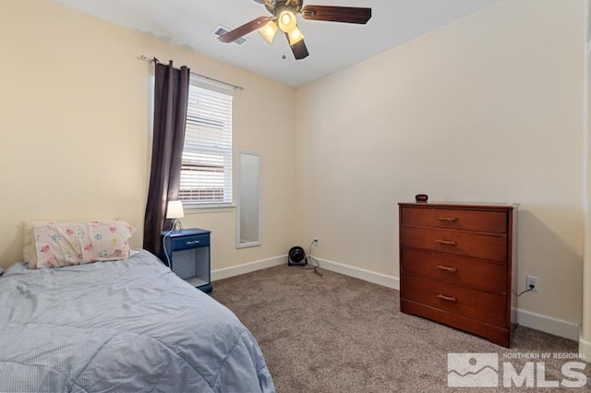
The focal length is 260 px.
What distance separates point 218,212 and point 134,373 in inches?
102

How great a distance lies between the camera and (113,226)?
232 cm

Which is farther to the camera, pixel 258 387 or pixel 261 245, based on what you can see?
pixel 261 245

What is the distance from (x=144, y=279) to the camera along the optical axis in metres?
1.64

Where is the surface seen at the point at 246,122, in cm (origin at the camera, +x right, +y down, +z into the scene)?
(-69, -103, 365)

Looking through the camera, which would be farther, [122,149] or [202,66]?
[202,66]

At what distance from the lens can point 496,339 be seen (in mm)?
1882

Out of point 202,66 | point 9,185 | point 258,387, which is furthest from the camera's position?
point 202,66

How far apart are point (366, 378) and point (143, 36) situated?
3.70 m

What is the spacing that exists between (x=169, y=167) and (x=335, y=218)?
86.8 inches

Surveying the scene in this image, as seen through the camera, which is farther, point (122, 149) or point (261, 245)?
point (261, 245)

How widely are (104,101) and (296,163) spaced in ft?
8.42

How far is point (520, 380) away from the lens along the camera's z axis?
60.4 inches

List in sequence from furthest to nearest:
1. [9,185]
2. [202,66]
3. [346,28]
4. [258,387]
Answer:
[202,66], [346,28], [9,185], [258,387]

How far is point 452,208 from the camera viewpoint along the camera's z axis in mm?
2102

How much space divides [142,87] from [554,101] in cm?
376

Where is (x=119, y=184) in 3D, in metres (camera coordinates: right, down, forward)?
(-1.79, -0.13, 2.67)

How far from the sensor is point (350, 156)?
350 centimetres

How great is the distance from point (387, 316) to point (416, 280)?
1.34 ft

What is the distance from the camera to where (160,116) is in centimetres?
284

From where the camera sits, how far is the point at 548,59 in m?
2.08

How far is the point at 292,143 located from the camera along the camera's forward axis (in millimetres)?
4223

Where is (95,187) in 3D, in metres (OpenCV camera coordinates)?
(-1.92, -0.08, 2.53)
